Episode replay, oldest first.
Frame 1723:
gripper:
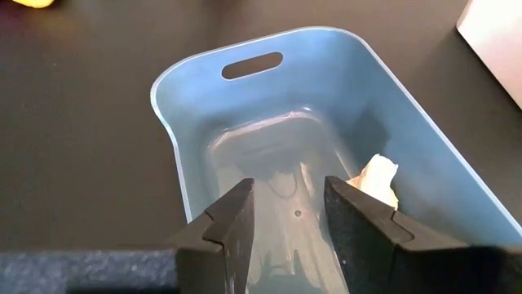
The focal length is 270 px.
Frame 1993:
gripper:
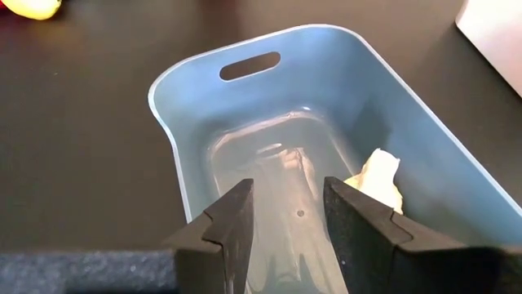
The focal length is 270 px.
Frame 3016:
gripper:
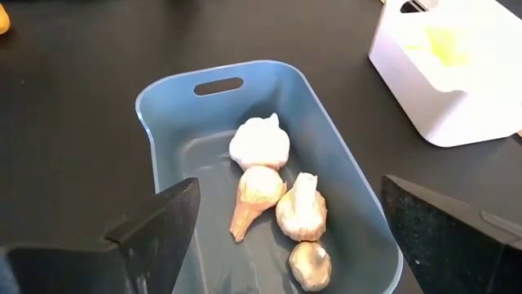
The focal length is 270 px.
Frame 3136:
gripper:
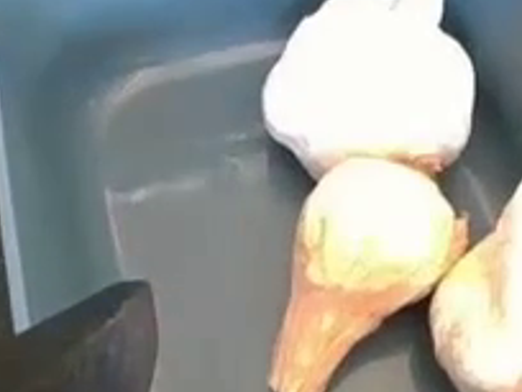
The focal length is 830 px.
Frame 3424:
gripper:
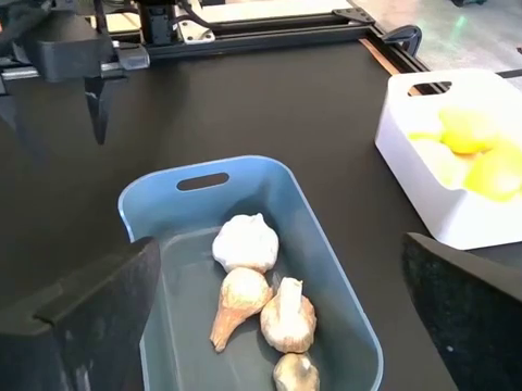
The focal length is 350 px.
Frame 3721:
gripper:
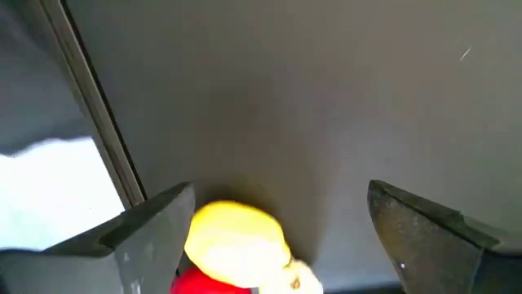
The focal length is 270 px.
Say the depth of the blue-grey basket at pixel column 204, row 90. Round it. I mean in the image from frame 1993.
Around 20 centimeters
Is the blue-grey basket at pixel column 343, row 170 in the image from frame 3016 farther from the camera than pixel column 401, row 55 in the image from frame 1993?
No
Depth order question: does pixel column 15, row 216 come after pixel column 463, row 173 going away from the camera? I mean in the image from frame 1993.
Yes
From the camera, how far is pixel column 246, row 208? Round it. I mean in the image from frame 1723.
Around 8 centimeters
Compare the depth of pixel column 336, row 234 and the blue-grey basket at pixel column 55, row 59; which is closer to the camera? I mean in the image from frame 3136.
Pixel column 336, row 234
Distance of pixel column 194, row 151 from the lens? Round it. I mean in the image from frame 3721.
Around 20 centimeters
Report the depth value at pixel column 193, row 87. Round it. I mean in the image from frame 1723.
Around 19 centimeters
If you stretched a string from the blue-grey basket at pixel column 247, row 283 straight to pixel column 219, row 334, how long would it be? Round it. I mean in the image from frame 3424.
Around 4 centimeters
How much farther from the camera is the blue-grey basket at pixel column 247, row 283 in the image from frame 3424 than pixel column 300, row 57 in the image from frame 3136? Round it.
5 centimeters
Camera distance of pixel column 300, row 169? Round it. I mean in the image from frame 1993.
Around 21 centimeters
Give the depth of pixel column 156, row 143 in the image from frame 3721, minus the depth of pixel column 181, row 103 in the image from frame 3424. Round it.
-30 centimeters
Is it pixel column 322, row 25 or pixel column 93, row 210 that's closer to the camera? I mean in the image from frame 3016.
Pixel column 93, row 210
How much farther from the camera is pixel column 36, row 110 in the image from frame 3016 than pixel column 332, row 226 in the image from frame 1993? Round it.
21 centimeters
